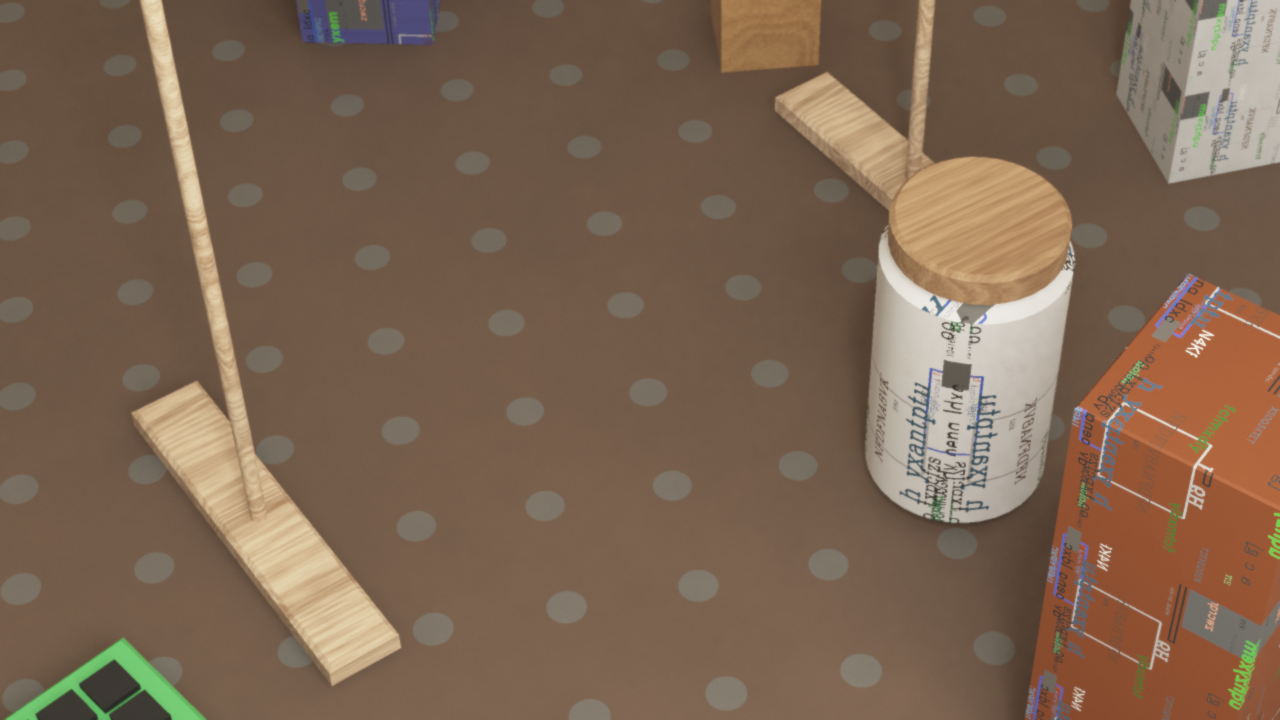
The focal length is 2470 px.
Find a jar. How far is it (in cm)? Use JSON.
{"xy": [967, 338], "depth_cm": 88.5}
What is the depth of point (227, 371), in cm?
89.7
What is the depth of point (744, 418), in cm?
100.8
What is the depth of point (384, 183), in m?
1.11
